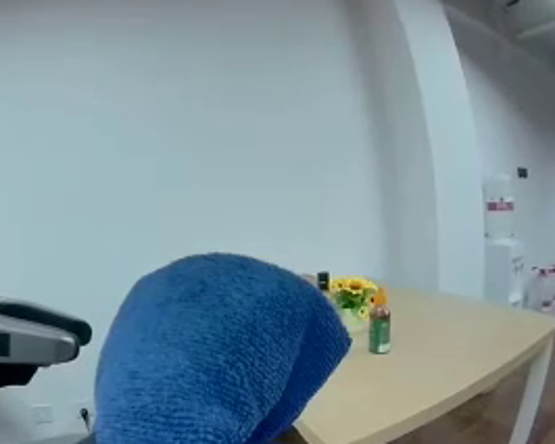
The bottle near x=378, y=328 lies at roughly 0.8 m from the camera.
The spot at pixel x=401, y=136 lies at roughly 1.9 m from the camera.
The spot at pixel x=32, y=269 lies at roughly 1.0 m from the camera.
The spot at pixel x=261, y=144 lies at roughly 1.5 m from the camera.
The spot at pixel x=109, y=307 lies at roughly 1.1 m from the camera.
The spot at pixel x=245, y=13 lies at roughly 1.5 m from the camera.
Between the cloth near x=195, y=442 and the spot at pixel x=153, y=26, the one more in the foreground is the cloth near x=195, y=442.
